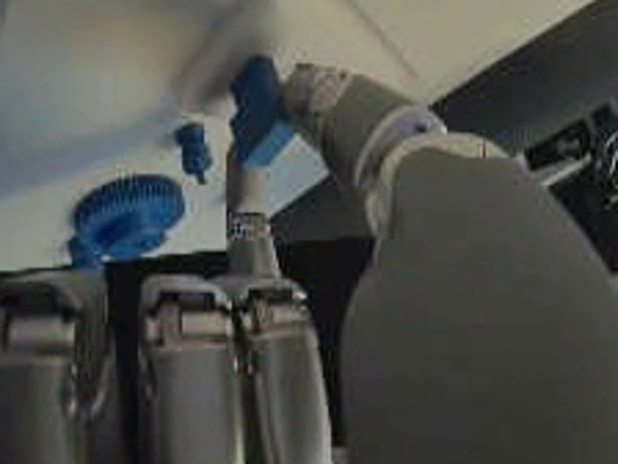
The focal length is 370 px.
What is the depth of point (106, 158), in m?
0.15
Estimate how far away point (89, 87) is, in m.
0.11
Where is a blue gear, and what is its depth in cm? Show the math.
Location: (131, 214)
Endpoints: (117, 181), (134, 257)
Size in the image = √((134 - 117)² + (257 - 181)²) = 78 px
True size ≈ 3.7 cm
Distance from the camera = focal length · true size / size in the image = 370 · 3.7 / 78 = 17.6 cm
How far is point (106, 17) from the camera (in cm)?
9.1
